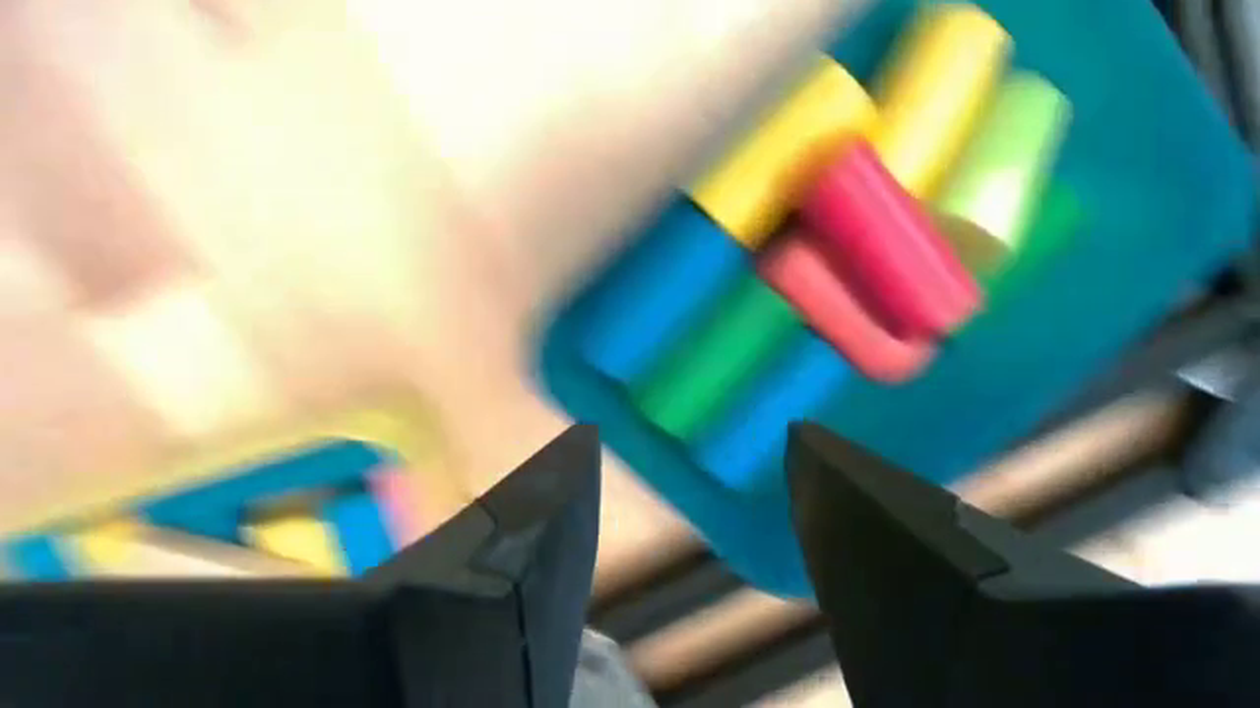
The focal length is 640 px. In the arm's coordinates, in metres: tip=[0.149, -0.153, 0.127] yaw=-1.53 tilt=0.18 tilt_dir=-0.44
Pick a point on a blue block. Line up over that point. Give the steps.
Blue block: pixel (666, 278)
Where the gripper would land: (632, 347)
Gap right in the picture ≈ 0.011 m
Gap up in the picture ≈ 0.024 m
Picture right, in the arm's axes = (cos(yaw), sin(yaw)) = (cos(-1.53), sin(-1.53)) = (0.041, -0.999)
Picture up, in the arm's axes = (-sin(yaw), cos(yaw)) = (0.999, 0.041)
Move = gap right × picture right + gap up × picture up = 0.011 × (0.041, -0.999) + 0.024 × (0.999, 0.041) = (0.024, -0.010) m
Target = tip + move = (0.149, -0.153) + (0.024, -0.010) = (0.173, -0.163) m
Distance to move = √(0.024² + (-0.010)²) = 0.026 m
Lined up already (within 0.02 m)? 0.026 ≥ 0.02, so no
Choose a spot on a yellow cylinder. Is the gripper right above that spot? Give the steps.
Yellow cylinder: pixel (938, 79)
Where the gripper would land: (632, 347)
Gap right in the picture ≈ 0.096 m
Gap up in the picture ≈ 0.085 m
Picture right, in the arm's axes = (cos(yaw), sin(yaw)) = (cos(-1.53), sin(-1.53)) = (0.041, -0.999)
Picture up, in the arm's axes = (-sin(yaw), cos(yaw)) = (0.999, 0.041)
Move = gap right × picture right + gap up × picture up = 0.096 × (0.041, -0.999) + 0.085 × (0.999, 0.041) = (0.089, -0.092) m
Target = tip + move = (0.149, -0.153) + (0.089, -0.092) = (0.238, -0.245) m
Distance to move = √(0.089² + (-0.092)²) = 0.128 m
Lined up (within 0.02 m)? 0.128 ≥ 0.02, so no
